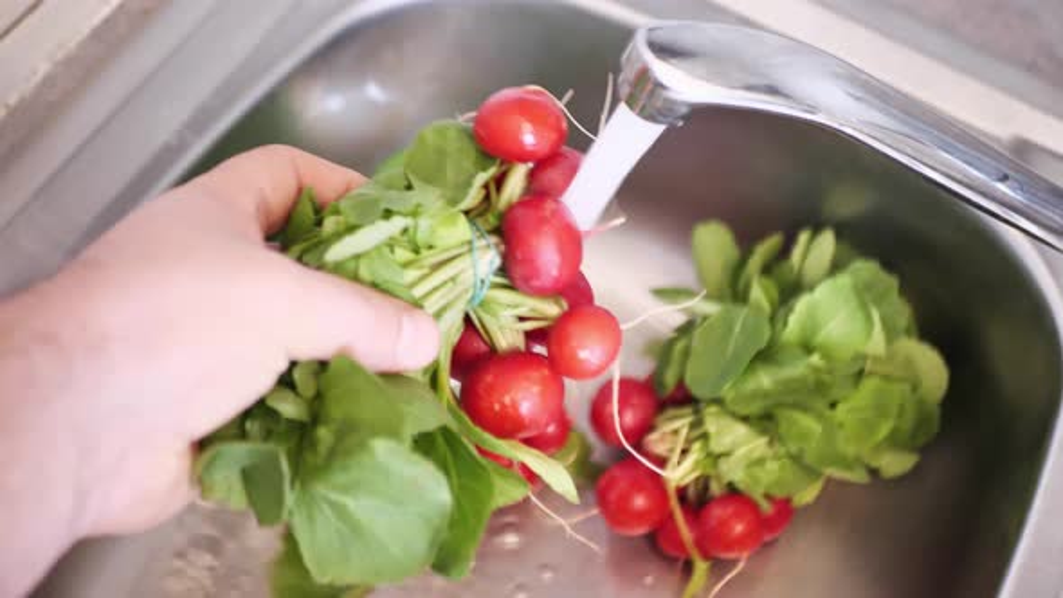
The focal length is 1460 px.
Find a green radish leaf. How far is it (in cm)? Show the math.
Location: (370, 512)
Endpoints: (294, 534), (449, 489)
Size in pixels = √((449 - 294)² + (534 - 489)²) = 161 px
Actual size ≈ 4.0 cm
Depth = focal length × actual size / size in pixels = 1460 × 4.0 / 161 = 36.3 cm
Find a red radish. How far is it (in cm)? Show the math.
Location: (514, 395)
Endpoints: (462, 395), (563, 393)
Size in pixels = √((563 - 462)² + (395 - 393)²) = 101 px
Actual size ≈ 3.0 cm
Depth = focal length × actual size / size in pixels = 1460 × 3.0 / 101 = 43.4 cm
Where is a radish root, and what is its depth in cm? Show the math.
Location: (620, 431)
Endpoints: (613, 362), (665, 478)
Size in pixels = √((665 - 613)² + (478 - 362)²) = 127 px
Actual size ≈ 4.1 cm
Depth = focal length × actual size / size in pixels = 1460 × 4.1 / 127 = 47.1 cm
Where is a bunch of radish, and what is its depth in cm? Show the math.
Location: (537, 274)
Endpoints: (534, 483), (537, 90)
Size in pixels = √((537 - 534)² + (483 - 90)²) = 393 px
Actual size ≈ 11.6 cm
Depth = focal length × actual size / size in pixels = 1460 × 11.6 / 393 = 43.1 cm
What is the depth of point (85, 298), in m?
0.350
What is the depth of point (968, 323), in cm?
50.0
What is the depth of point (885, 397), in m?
0.485
